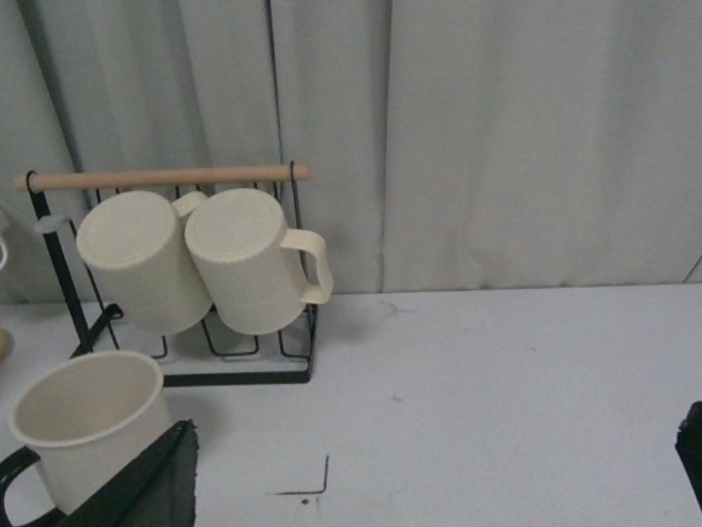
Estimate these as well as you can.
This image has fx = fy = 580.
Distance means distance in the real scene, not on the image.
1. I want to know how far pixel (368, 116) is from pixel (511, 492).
about 0.333 m
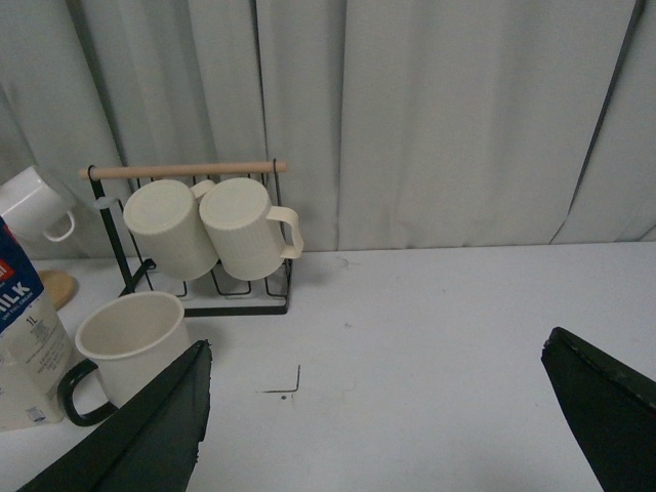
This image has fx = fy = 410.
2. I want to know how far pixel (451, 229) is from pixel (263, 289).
about 0.299 m
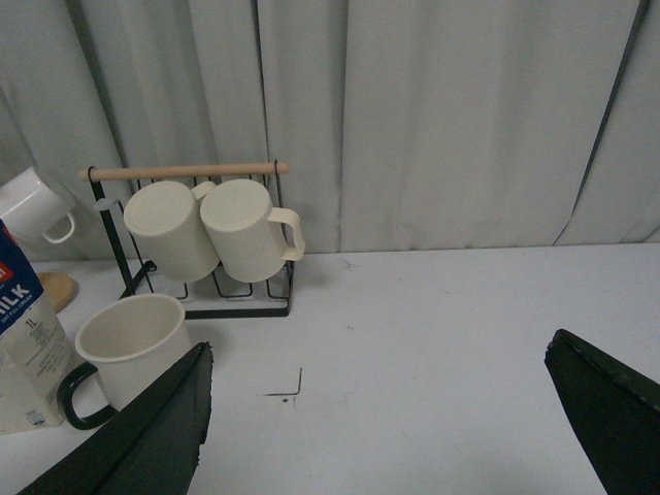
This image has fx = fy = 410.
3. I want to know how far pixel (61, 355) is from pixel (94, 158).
about 0.266 m
